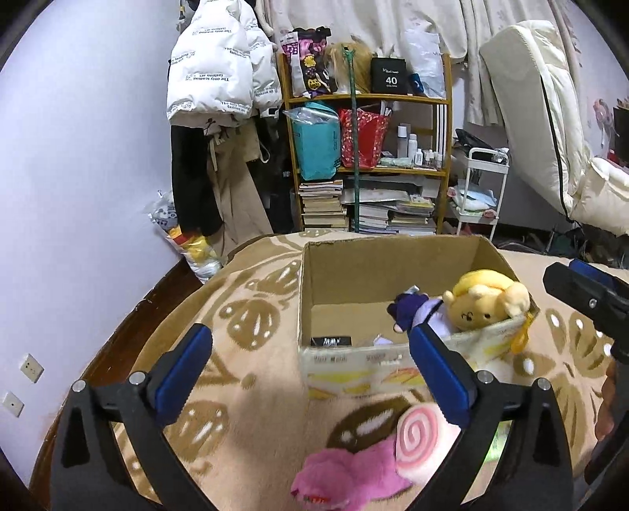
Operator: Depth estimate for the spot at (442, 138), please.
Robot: 0.969 meters
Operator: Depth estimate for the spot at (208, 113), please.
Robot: 0.619 meters
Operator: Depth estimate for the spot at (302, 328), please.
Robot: 0.190 meters
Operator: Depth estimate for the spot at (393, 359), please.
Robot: 0.175 meters
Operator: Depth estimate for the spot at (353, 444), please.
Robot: 0.189 meters
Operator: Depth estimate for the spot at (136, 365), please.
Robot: 0.345 meters
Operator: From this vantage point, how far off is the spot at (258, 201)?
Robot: 1.044 meters
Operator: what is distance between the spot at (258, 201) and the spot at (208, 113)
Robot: 0.482 meters
